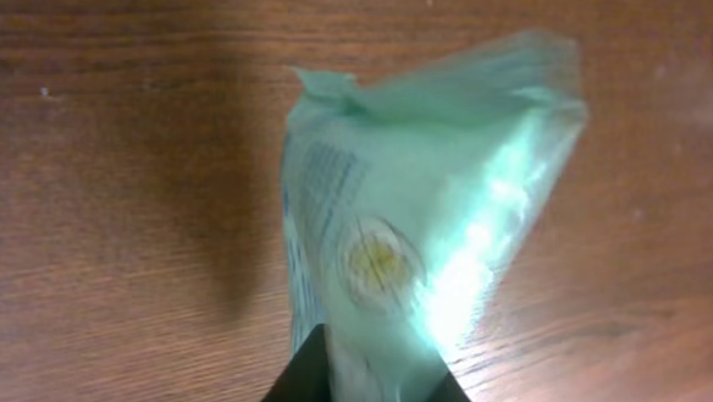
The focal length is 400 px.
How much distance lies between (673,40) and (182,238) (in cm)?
28.0

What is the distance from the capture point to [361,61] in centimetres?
16.4

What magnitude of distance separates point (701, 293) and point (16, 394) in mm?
394

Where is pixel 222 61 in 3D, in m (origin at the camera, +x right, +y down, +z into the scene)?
(-0.049, -0.051, 0.146)

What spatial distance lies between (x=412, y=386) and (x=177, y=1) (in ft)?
0.467

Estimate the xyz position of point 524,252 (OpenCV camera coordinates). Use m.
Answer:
(0.091, 0.028, 0.213)

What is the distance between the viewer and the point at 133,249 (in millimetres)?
147

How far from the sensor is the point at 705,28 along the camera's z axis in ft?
0.751

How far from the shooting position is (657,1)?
0.213 metres

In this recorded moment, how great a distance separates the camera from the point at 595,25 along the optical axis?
20.1cm

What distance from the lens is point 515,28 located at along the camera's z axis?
7.30 inches

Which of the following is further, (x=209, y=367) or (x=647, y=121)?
(x=647, y=121)

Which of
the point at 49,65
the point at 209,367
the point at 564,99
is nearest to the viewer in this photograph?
the point at 49,65

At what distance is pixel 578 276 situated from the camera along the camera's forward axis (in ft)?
0.756

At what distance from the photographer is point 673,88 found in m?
0.230

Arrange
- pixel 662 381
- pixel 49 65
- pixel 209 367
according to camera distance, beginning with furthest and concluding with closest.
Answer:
1. pixel 662 381
2. pixel 209 367
3. pixel 49 65

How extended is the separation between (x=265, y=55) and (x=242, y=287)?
0.304ft

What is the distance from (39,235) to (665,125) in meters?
0.316

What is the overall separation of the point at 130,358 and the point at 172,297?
2.8cm

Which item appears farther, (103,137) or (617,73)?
(617,73)

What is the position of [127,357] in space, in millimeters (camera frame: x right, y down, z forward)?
(-88, 60, 153)

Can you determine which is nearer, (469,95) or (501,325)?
(469,95)

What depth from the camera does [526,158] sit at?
0.195m
